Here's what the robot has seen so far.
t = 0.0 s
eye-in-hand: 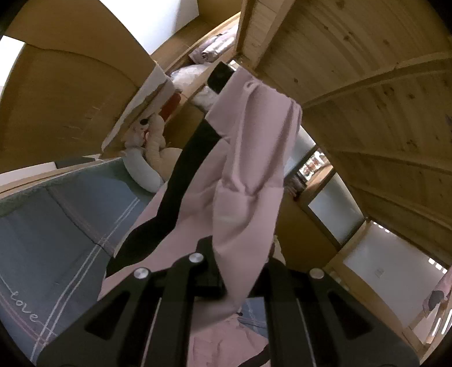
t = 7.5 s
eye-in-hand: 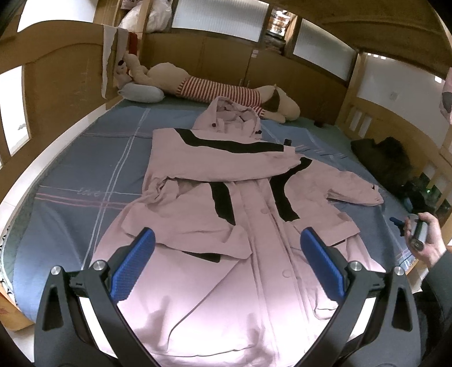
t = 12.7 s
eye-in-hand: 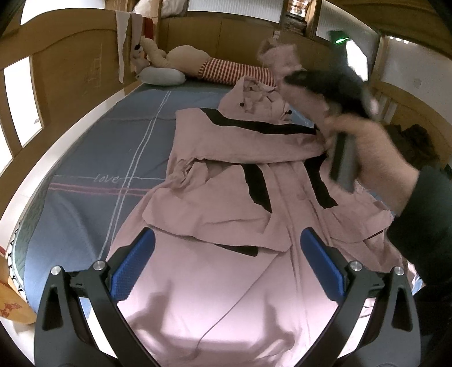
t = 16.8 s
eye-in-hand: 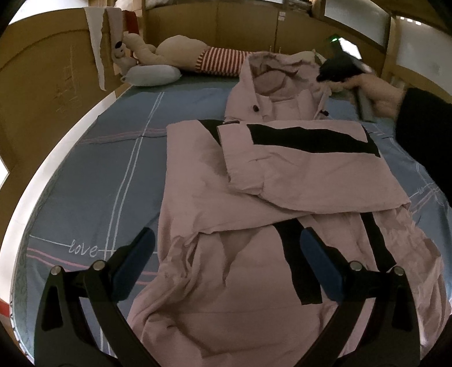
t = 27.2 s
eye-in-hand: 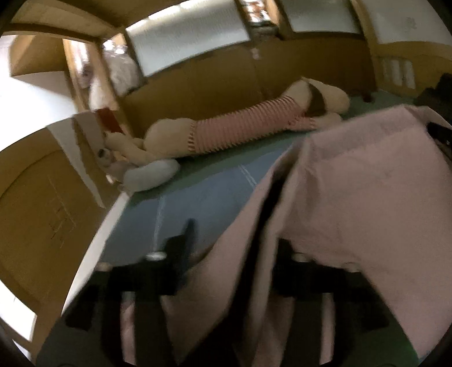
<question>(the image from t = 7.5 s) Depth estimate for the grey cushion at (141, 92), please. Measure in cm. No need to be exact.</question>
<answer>80 centimetres.</answer>
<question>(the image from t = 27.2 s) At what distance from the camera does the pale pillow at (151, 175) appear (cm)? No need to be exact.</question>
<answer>Somewhere near 65 centimetres.</answer>
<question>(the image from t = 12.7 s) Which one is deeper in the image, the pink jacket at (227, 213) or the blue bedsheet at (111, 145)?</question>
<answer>The blue bedsheet is deeper.</answer>
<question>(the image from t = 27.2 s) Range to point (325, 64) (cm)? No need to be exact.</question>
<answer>It's 84 centimetres away.</answer>
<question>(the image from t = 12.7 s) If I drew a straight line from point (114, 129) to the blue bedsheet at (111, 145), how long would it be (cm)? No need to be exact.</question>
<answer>It's about 10 centimetres.</answer>
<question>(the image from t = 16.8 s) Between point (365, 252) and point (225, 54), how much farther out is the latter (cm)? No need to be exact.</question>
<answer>It's 50 centimetres deeper.</answer>
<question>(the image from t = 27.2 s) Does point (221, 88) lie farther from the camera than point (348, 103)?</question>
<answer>Yes</answer>
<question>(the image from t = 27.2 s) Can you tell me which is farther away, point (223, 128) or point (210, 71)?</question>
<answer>Point (210, 71), it's more distant.</answer>
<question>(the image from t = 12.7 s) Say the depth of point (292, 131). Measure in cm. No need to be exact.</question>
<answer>Maybe 45 centimetres.</answer>
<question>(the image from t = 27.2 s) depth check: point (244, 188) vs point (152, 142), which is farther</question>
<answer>That would be point (152, 142).</answer>
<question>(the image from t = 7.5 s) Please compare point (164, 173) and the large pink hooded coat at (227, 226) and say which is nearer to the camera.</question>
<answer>Closer: the large pink hooded coat at (227, 226)</answer>
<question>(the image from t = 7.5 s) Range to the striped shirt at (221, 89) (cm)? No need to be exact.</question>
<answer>The camera is 98 centimetres from the striped shirt at (221, 89).</answer>
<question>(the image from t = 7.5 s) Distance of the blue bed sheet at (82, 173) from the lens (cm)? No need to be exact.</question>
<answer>Depth: 36 centimetres.</answer>
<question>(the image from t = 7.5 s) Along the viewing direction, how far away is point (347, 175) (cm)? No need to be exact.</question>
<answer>Roughly 61 centimetres.</answer>
